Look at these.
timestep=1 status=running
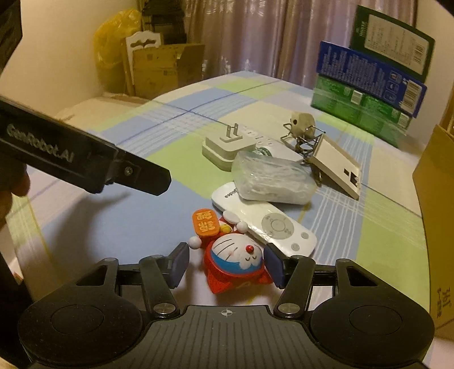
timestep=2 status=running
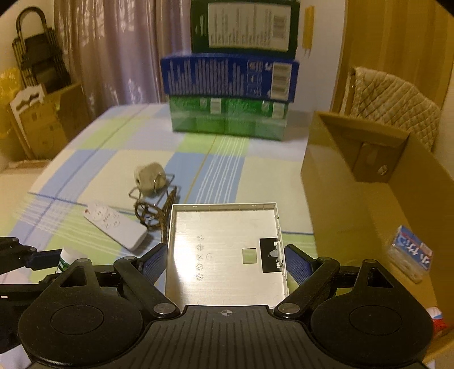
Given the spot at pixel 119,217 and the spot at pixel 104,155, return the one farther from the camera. The spot at pixel 104,155
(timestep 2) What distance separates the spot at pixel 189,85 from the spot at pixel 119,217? 29.5 centimeters
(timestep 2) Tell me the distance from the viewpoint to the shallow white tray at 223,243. 14.5 centimeters
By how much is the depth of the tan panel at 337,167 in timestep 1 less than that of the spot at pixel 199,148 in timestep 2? 15.8 centimeters
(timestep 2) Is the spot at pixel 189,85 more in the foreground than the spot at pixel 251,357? No
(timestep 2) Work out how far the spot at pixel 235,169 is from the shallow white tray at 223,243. 25.5 centimeters
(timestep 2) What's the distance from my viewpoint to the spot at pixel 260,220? 15.6 centimeters
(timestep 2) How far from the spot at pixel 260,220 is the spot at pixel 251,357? 12.0 centimeters
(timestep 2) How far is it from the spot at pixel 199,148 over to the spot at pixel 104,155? 22.7 centimeters
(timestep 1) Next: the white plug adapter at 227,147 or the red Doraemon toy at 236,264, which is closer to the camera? The red Doraemon toy
